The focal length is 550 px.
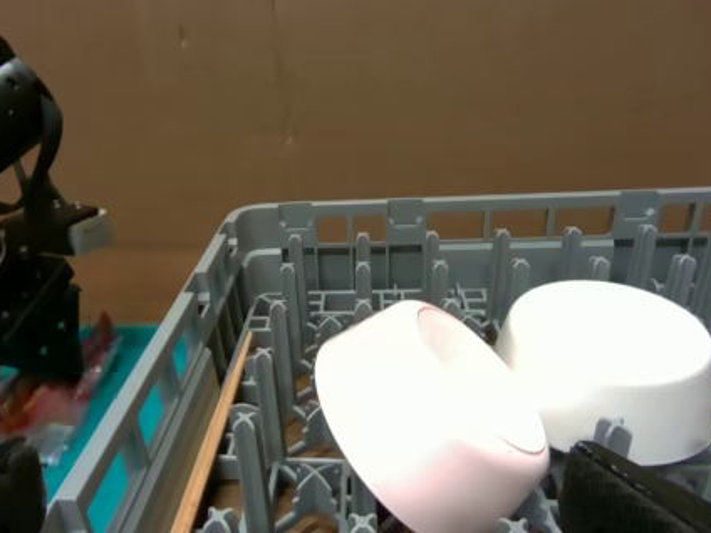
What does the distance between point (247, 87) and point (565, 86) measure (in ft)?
1.026

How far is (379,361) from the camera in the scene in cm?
23.4

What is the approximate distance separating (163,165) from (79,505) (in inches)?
18.95

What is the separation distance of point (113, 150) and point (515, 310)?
0.495 metres

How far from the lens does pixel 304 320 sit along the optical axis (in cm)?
45.1

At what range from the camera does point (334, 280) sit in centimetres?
48.9

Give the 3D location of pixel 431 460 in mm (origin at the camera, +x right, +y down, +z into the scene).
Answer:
(28, 73, 209)

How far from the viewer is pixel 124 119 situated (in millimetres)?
587

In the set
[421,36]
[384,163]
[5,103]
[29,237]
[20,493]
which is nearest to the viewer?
[20,493]

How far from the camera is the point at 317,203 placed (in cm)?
46.6

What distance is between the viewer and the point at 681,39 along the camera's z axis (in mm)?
515

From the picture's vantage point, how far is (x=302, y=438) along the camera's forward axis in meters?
0.327

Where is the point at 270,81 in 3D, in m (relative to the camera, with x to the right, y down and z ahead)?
(-0.088, -0.191, 0.556)

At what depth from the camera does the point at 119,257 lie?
634 mm

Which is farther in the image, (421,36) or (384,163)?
(384,163)

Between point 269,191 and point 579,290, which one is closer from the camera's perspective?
point 579,290

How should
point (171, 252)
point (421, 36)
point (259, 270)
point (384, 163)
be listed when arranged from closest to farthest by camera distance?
point (259, 270) → point (421, 36) → point (384, 163) → point (171, 252)

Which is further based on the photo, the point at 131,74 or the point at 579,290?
the point at 131,74

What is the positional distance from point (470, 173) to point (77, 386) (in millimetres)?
421

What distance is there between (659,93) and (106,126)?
0.567m

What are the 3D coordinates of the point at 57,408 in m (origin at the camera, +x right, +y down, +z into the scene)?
(-0.212, 0.101, 0.366)

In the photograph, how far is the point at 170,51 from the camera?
550 millimetres

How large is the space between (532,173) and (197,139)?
0.358m
